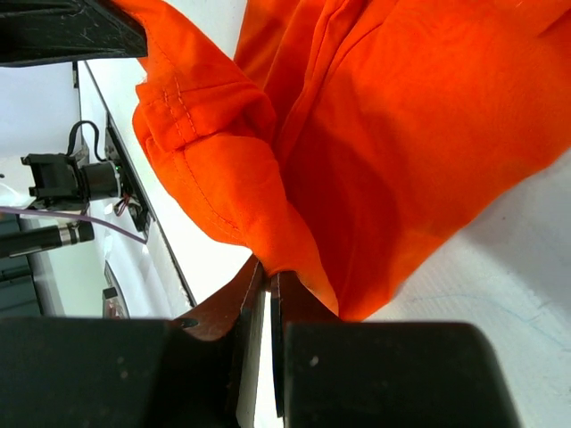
**Question:** Distance between point (201,136) and point (65,108) please
Report lengths in centimetres. Answer in JSON.
**Answer:** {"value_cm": 82.1}

**Question:** Could you estimate how far point (47,337) is from the camera? Report lengths in centimetres. Answer in JSON.
**Answer:** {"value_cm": 3.3}

**Question:** In this picture, how far from the camera is point (255,310)? Report lengths in centimetres. Answer in JSON.
**Answer:** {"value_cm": 8.5}

